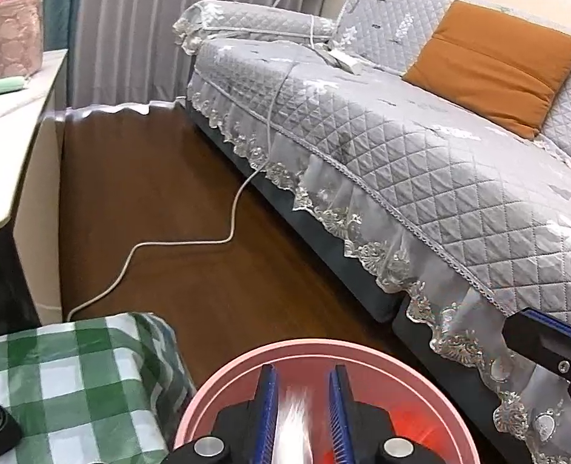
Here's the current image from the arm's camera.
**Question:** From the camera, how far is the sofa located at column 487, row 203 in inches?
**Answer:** 17.6

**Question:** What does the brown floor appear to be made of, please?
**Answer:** Wood or wood-look laminate

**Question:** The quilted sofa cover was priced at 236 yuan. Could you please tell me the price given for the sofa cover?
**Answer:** 236 yuan

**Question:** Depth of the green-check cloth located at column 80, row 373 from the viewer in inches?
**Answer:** 8.6

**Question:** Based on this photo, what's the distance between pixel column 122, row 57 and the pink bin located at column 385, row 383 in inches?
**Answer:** 78.1

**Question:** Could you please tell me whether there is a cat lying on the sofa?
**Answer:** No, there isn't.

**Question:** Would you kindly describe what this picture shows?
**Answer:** A gripper is held over a round pink container in a living room, with a quilted grey sofa on the right, a green-and-white checked cloth on the left and a pale cable running across the brown floor.

